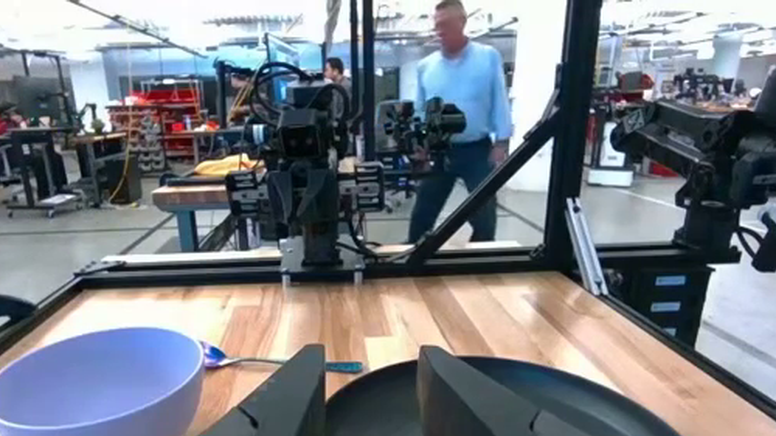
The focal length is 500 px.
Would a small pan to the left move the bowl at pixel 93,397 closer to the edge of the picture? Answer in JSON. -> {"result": "no"}
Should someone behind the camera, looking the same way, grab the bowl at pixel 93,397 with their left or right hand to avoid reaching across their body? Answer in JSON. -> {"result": "left"}
